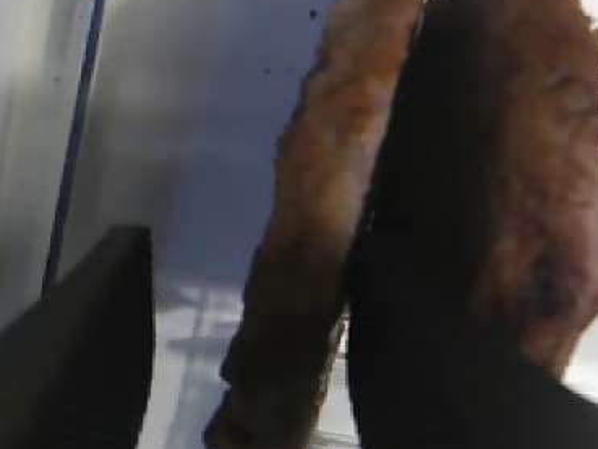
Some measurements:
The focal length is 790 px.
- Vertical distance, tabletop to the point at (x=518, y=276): 9 centimetres
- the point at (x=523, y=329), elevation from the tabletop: 10 centimetres
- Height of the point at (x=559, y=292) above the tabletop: 10 centimetres
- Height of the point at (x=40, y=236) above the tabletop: 0 centimetres
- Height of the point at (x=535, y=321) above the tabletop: 10 centimetres
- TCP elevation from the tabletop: 8 centimetres
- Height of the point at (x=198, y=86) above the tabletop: 0 centimetres
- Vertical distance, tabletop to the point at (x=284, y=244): 9 centimetres
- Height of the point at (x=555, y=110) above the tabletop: 9 centimetres
